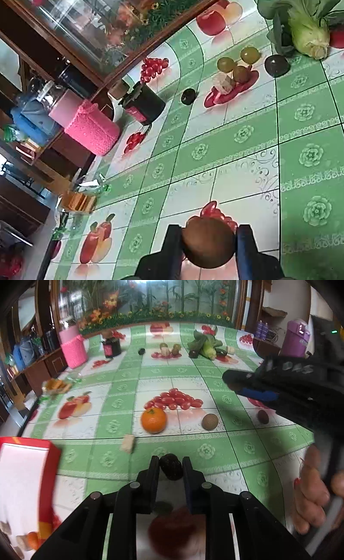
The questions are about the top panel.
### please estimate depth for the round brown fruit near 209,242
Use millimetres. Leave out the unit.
103

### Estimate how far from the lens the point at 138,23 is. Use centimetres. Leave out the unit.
126.8

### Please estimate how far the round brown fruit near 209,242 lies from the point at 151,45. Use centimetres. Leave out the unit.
126.6

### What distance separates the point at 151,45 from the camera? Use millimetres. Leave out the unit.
1258

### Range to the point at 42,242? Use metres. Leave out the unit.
3.017

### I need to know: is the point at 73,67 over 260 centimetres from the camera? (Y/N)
N

